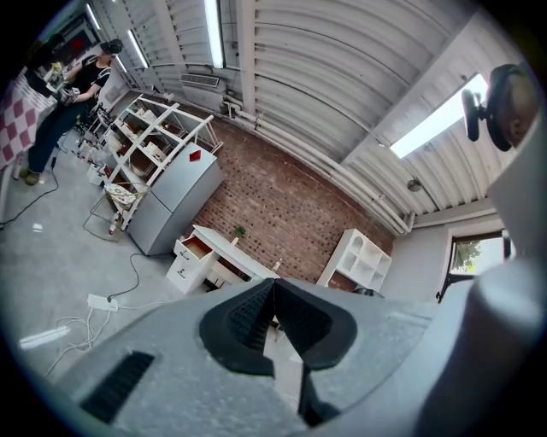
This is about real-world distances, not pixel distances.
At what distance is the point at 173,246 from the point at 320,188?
8.460 ft

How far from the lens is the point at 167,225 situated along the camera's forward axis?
1307 millimetres

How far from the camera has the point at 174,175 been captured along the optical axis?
1333mm

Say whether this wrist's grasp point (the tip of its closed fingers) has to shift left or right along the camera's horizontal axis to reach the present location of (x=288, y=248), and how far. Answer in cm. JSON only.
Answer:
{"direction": "right", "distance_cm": 22.3}

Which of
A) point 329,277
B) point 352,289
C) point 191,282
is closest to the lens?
point 191,282

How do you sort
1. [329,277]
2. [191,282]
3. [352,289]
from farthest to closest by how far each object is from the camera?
[352,289] → [329,277] → [191,282]

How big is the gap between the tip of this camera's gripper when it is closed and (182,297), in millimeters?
1627

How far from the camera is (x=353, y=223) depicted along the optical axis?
6.873 feet

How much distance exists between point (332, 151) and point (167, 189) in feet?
8.35

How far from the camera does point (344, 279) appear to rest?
1847 millimetres

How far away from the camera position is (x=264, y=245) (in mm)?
1890

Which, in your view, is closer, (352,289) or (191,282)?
(191,282)

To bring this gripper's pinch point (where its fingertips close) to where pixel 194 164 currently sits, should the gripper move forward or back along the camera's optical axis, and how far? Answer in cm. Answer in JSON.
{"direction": "forward", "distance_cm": 127.1}

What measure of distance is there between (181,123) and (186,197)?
5.589 feet

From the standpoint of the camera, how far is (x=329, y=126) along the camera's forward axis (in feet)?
5.35

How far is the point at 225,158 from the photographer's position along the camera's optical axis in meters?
2.10

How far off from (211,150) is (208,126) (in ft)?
1.71

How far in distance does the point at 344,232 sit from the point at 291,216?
0.94 meters

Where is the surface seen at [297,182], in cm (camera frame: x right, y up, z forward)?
(40.3, 57.8, 212.9)

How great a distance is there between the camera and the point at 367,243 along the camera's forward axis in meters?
1.74

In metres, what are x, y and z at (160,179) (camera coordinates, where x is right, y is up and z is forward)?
(-1.432, 0.466, 1.304)

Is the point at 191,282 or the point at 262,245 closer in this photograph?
the point at 191,282

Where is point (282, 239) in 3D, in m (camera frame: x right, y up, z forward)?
(0.141, -0.351, 1.931)

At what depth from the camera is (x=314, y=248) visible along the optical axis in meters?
1.95

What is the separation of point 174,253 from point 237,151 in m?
2.01

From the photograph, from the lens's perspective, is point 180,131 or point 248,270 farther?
point 180,131

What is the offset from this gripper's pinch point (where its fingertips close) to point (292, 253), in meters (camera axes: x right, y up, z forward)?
(0.289, -0.520, 1.794)
